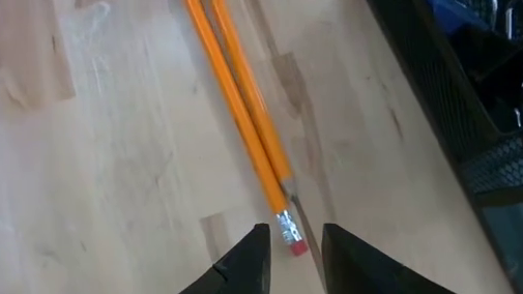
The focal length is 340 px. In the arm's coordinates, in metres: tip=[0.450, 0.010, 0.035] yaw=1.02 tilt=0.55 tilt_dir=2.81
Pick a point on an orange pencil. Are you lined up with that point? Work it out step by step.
Orange pencil: at (273, 192)
Where the gripper would land: (308, 243)
Error right in the picture ≈ -0.014 m
Error up in the picture ≈ 0.022 m
Picture right, in the arm's axes = (cos(yaw), sin(yaw)) = (cos(1.02), sin(1.02)) = (0.523, 0.852)
Picture up, in the arm's axes = (-sin(yaw), cos(yaw)) = (-0.852, 0.523)
Move = error right × picture right + error up × picture up = -0.014 × (0.523, 0.852) + 0.022 × (-0.852, 0.523) = (-0.026, 0.000) m
Goal = tip + move = (0.450, 0.010) + (-0.026, 0.000) = (0.424, 0.010) m
Length of the move = √((-0.026)² + 0.000²) = 0.026 m
Lined up (within 0.02 m)? 0.026 ≥ 0.02, so no
